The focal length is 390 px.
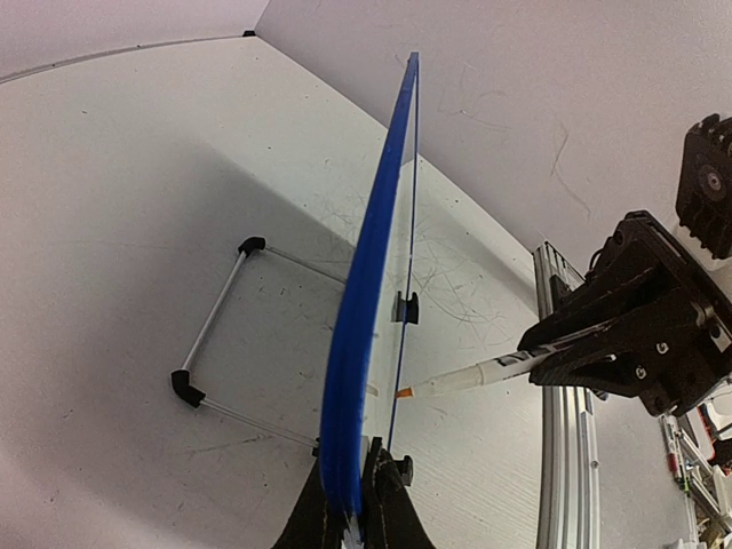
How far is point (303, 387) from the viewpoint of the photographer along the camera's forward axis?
0.27 metres

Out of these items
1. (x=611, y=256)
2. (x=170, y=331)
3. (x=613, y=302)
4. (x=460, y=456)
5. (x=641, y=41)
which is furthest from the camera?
(x=641, y=41)

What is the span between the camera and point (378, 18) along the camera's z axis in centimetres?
61.6

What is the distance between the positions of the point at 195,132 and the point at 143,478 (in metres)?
0.34

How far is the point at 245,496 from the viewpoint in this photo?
197mm

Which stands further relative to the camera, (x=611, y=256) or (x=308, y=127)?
(x=308, y=127)

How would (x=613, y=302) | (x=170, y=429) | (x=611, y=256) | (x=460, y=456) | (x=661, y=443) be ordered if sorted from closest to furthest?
1. (x=613, y=302)
2. (x=611, y=256)
3. (x=170, y=429)
4. (x=460, y=456)
5. (x=661, y=443)

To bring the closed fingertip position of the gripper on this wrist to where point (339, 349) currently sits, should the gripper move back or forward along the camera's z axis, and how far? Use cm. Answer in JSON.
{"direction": "back", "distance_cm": 4.0}

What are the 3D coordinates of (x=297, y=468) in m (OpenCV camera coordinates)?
(-0.038, 0.130, 0.227)

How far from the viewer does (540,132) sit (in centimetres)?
62.7

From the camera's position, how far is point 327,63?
68.8cm

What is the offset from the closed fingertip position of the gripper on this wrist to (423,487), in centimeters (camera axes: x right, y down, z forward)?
(5.2, 11.8, 17.1)

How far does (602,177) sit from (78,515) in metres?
0.83

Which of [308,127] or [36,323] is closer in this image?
[36,323]

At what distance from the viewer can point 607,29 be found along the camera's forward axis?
19.16 inches

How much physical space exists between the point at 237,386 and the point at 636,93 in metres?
0.75

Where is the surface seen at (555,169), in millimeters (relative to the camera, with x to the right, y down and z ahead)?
(373, -182, 650)

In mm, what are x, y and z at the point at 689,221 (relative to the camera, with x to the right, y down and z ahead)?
(141, -19, 122)

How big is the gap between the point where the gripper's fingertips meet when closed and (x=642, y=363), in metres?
0.15

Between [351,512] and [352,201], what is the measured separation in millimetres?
416

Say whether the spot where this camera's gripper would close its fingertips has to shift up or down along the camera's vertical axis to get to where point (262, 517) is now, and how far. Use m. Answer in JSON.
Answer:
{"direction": "down", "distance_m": 0.096}

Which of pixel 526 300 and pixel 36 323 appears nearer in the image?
pixel 36 323

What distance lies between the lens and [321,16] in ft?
2.11

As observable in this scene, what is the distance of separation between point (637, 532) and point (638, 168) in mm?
619

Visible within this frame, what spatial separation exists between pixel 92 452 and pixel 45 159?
0.24 meters

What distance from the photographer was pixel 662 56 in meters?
0.47

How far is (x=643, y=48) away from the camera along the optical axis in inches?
18.77
